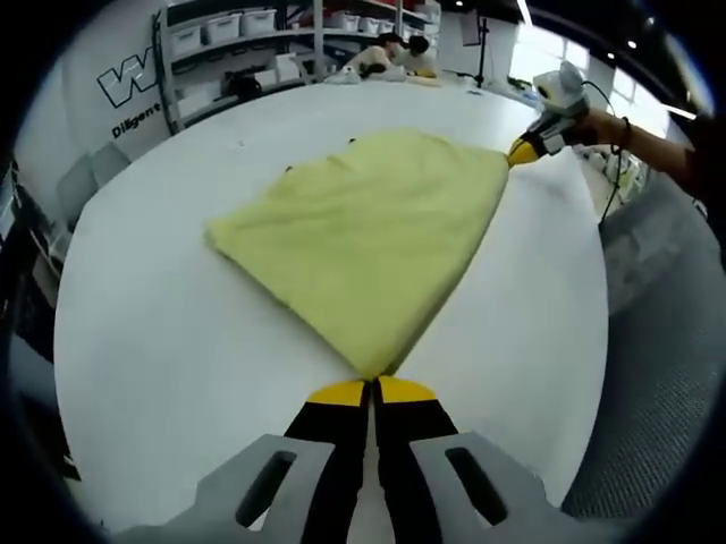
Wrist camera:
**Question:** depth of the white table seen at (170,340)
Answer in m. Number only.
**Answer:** 0.131

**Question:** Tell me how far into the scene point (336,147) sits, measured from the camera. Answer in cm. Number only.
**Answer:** 31.5

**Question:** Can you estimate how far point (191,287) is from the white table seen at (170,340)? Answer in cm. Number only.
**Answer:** 5.0

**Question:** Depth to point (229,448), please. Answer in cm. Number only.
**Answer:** 9.3

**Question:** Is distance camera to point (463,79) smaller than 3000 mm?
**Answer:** Yes.

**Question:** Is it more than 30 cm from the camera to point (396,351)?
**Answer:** No.

